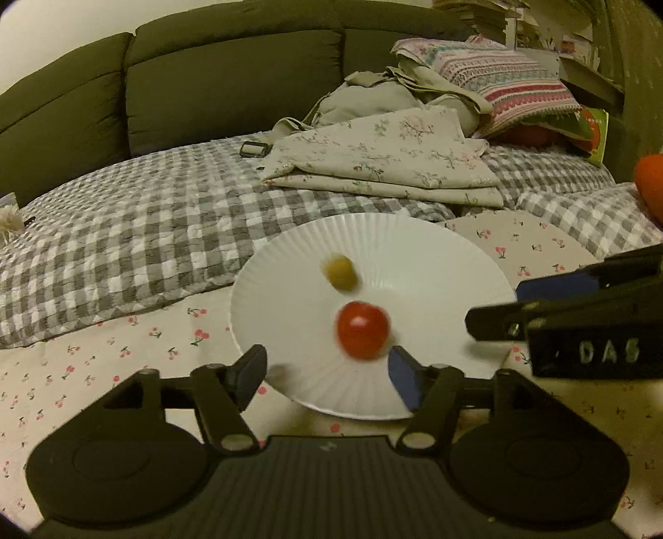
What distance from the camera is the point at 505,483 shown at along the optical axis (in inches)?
1.65

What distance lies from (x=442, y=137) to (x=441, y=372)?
439 millimetres

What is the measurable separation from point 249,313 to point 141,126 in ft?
2.269

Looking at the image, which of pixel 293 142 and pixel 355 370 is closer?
pixel 355 370

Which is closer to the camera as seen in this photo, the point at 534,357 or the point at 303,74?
the point at 534,357

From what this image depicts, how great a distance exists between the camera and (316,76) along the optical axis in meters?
0.646

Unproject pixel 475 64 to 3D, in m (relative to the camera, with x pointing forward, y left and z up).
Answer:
(0.449, -0.293, 0.424)

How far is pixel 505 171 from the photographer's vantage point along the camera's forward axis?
0.395 metres

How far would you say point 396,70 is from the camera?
1.922 ft

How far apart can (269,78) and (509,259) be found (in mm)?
664

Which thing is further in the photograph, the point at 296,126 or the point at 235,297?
the point at 296,126

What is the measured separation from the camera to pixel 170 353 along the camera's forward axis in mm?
226

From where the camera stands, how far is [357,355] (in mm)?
207

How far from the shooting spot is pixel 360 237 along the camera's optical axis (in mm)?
293

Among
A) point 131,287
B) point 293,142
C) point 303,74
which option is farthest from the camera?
point 303,74

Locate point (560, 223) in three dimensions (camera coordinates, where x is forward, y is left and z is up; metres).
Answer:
(0.294, -0.287, 0.068)

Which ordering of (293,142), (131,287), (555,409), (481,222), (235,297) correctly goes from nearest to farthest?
(555,409), (235,297), (131,287), (481,222), (293,142)

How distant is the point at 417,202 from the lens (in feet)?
1.112

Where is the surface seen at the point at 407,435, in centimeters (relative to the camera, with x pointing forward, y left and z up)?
(6.4, -1.9, -3.6)

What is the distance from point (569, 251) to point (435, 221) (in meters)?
0.163

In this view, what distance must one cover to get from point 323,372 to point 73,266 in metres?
0.285

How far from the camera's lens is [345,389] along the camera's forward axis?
174mm

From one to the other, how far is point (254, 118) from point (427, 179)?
49.0 centimetres
